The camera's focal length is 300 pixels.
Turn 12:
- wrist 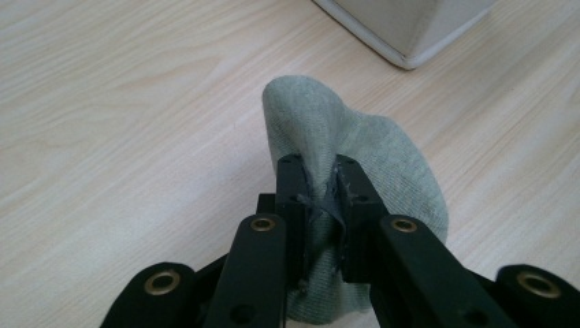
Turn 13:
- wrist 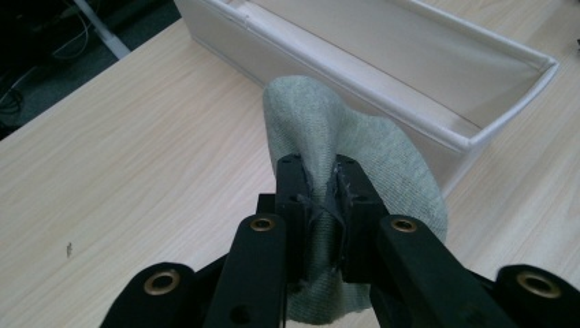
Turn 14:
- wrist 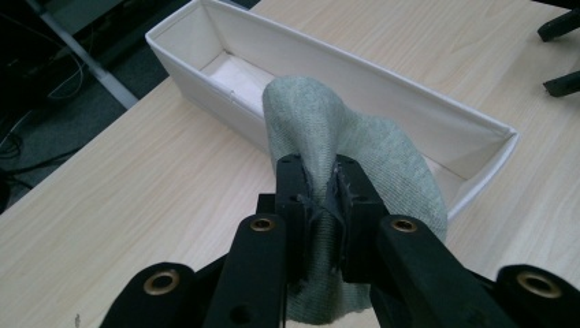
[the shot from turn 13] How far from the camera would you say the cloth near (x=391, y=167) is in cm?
12 cm.
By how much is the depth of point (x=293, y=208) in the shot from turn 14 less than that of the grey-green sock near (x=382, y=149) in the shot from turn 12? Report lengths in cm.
5 cm.
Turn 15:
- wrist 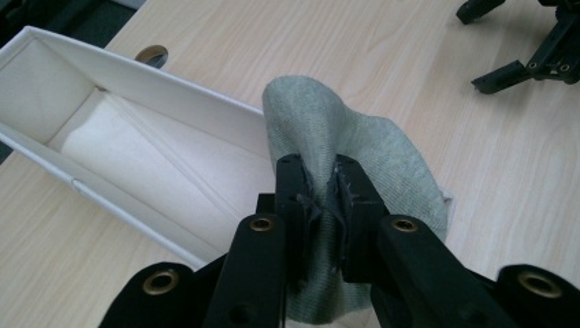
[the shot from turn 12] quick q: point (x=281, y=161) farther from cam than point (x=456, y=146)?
No.
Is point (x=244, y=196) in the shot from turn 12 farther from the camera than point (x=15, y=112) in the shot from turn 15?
No.
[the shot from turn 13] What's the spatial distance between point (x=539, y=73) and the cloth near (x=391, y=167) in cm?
18 cm.
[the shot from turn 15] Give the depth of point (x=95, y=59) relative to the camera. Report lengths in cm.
28 cm.
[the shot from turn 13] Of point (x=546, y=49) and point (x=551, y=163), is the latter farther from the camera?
No.
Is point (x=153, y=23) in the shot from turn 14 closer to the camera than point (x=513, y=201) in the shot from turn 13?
No.
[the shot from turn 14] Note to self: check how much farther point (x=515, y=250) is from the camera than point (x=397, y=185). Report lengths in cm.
16 cm.
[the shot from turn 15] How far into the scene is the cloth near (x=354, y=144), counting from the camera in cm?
14 cm.
